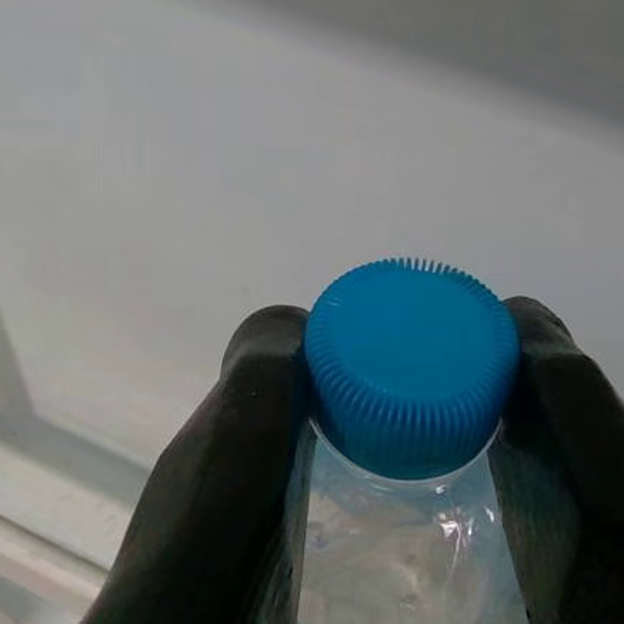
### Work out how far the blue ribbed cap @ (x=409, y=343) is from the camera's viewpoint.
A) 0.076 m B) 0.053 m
A

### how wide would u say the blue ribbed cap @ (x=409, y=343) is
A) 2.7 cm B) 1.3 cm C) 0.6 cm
A

